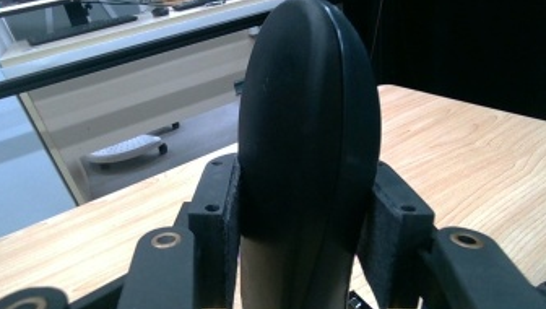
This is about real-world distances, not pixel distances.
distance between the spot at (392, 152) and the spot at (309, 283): 457 mm
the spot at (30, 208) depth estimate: 1302 mm
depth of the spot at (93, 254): 411 mm
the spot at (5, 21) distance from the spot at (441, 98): 1984 mm
